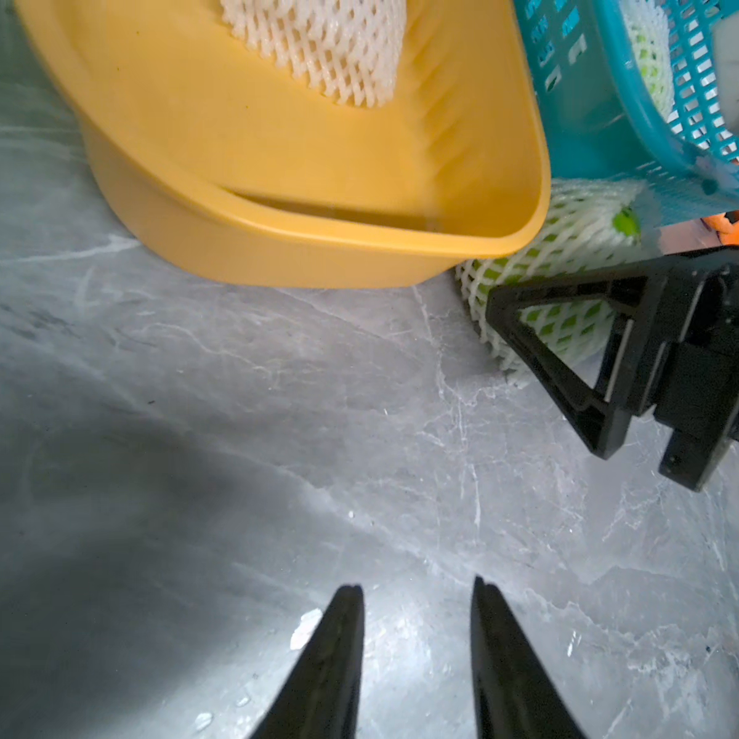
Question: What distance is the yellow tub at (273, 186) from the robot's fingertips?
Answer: Distance is 0.153 m.

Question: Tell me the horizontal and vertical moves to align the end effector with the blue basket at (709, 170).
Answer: Move 0.119 m to the right and 0.081 m up to align with the blue basket.

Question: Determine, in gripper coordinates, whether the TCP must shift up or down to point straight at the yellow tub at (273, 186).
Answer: For pointing at the yellow tub at (273, 186), the required vertical shift in the gripper's own frame is up.

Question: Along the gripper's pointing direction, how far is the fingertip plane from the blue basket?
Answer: That'd be 0.127 m.

